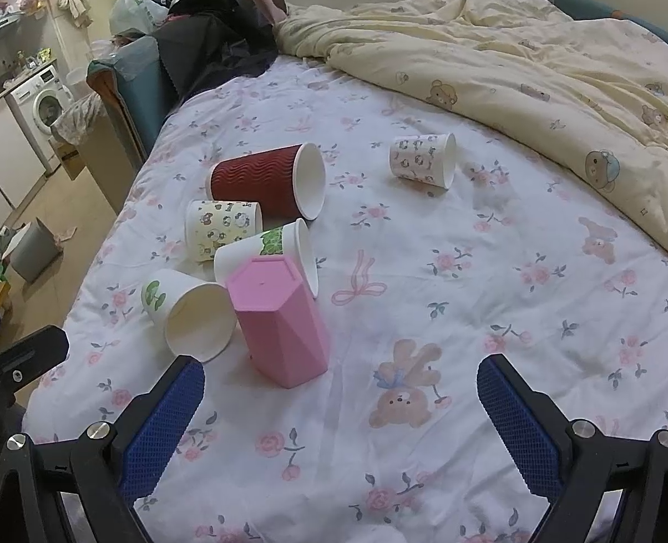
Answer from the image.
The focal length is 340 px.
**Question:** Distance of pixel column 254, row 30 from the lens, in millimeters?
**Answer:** Approx. 974 millimeters.

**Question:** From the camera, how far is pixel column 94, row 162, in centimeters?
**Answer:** Approx. 81.8 centimeters.

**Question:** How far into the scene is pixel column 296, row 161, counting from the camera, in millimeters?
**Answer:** Approx. 332 millimeters.

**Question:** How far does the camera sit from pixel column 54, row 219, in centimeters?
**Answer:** Approx. 145.3 centimeters.

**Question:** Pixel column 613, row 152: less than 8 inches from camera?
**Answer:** No.

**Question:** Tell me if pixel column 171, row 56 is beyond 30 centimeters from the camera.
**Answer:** Yes.

